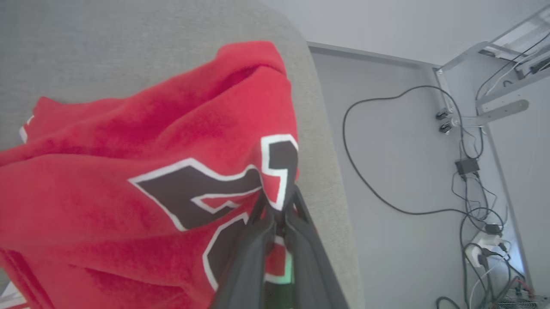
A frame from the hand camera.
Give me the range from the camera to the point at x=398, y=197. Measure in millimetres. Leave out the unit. 716
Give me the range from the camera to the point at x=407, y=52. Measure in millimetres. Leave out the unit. 831
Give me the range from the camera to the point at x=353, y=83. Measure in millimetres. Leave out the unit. 807
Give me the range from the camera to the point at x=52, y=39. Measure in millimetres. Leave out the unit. 197
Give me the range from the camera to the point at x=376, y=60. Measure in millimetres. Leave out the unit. 877
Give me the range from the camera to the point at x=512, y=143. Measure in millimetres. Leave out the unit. 816
